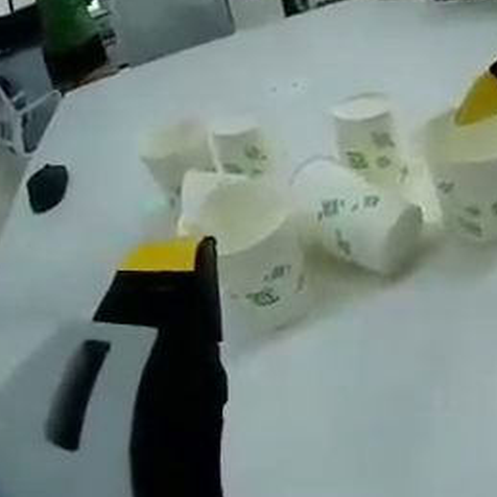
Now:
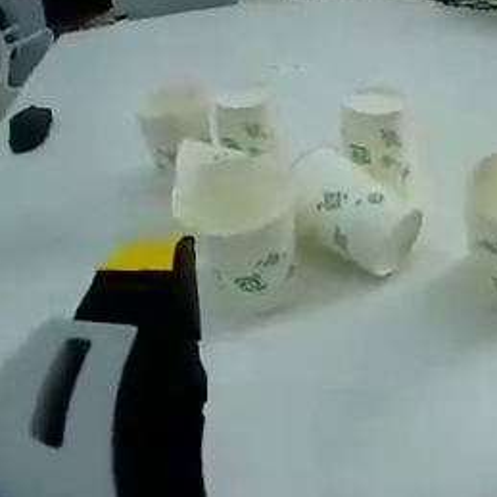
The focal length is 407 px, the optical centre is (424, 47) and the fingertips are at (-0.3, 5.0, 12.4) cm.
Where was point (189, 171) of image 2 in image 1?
[194, 200]
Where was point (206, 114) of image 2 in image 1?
[206, 145]
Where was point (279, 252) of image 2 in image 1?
[284, 264]
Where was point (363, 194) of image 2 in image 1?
[359, 198]
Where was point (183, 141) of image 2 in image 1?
[186, 173]
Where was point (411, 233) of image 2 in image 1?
[412, 229]
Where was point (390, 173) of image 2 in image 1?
[388, 174]
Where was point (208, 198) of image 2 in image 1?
[212, 222]
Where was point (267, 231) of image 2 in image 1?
[269, 244]
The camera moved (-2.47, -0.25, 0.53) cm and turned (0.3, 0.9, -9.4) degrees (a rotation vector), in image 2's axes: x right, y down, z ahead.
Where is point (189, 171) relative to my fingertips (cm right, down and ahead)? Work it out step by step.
In image 1: (194, 200)
Lens distortion: too large to triangulate
Depth ≈ 24.3 cm
Right of the camera ≈ -16.6 cm
Down from the camera ≈ 8.8 cm
Offset = (right, down, depth) - fingertips = (-16.6, 8.8, 24.3) - (-0.3, 5.0, 12.4) = (-16.3, 3.8, 11.9) cm
Between the fingers? no
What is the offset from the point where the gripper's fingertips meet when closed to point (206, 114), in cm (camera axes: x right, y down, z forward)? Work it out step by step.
In image 1: (206, 145)
Lens distortion: too large to triangulate
Depth ≈ 30.2 cm
Right of the camera ≈ -18.3 cm
Down from the camera ≈ 5.6 cm
Offset = (right, down, depth) - fingertips = (-18.3, 5.6, 30.2) - (-0.3, 5.0, 12.4) = (-18.0, 0.6, 17.8) cm
Between the fingers? no
